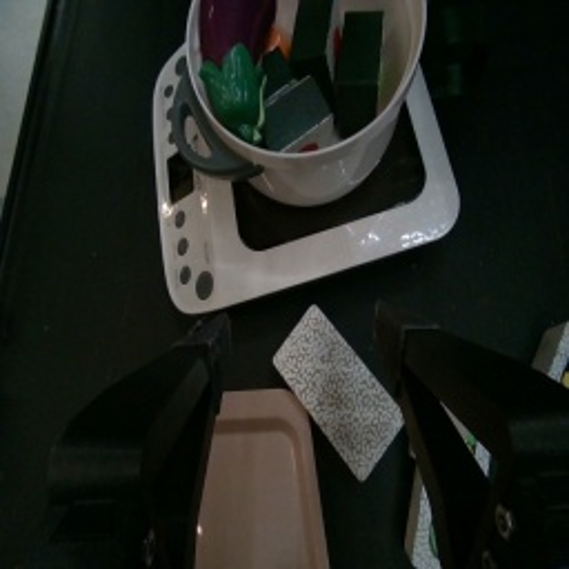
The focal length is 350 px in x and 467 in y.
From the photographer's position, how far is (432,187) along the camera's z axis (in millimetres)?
213

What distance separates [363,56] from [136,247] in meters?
0.189

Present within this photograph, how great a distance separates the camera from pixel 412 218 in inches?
8.22

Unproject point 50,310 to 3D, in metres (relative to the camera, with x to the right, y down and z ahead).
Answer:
(-0.178, 0.014, 0.263)

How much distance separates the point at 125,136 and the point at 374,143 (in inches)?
8.64

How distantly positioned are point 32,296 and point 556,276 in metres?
0.373

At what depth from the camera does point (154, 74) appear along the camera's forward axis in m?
0.316

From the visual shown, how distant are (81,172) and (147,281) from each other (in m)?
0.108

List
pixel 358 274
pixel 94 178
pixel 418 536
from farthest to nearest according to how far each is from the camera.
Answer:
pixel 94 178, pixel 358 274, pixel 418 536

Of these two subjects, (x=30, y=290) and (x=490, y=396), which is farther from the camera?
(x=30, y=290)

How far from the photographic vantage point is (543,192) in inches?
9.36

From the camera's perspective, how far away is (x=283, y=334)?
0.767 feet

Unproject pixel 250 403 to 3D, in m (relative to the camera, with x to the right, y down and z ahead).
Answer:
(-0.021, 0.055, 0.216)

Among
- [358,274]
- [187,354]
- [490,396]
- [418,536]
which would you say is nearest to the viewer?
[490,396]

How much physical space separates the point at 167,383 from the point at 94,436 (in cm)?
2.2

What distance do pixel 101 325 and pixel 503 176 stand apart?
30.0 centimetres

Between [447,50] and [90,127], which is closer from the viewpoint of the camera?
[447,50]

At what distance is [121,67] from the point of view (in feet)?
1.068

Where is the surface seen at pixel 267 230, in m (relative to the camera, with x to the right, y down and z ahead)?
(-0.011, -0.029, 0.242)

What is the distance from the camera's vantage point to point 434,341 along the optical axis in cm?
10.7

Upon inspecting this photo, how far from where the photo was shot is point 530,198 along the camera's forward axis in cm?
23.8

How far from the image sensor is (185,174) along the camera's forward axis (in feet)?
0.798
